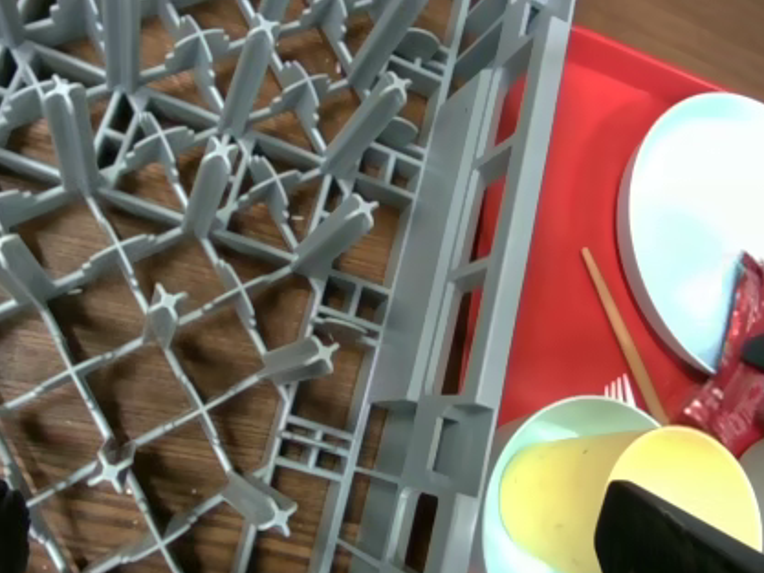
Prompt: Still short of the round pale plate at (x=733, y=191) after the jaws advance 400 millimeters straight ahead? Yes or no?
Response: no

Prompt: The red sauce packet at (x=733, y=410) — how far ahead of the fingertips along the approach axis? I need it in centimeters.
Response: 21.2 centimeters

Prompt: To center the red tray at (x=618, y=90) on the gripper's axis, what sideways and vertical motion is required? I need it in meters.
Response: right by 0.193 meters, then up by 0.029 meters

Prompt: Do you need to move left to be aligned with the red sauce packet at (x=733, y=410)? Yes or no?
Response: no

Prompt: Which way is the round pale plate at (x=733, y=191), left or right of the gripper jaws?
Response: right

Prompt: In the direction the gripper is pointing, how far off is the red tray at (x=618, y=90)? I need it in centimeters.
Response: 32.2 centimeters

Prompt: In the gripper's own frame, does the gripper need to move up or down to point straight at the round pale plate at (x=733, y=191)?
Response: down

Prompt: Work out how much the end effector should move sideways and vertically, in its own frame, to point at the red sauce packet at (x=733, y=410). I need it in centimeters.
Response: right by 24.8 centimeters, then down by 13.7 centimeters

